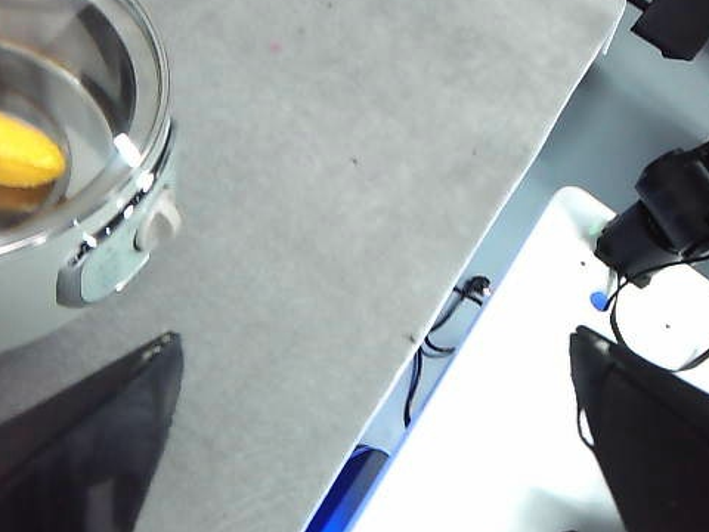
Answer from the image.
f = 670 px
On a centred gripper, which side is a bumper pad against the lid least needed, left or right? Right
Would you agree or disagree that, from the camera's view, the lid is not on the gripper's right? Agree
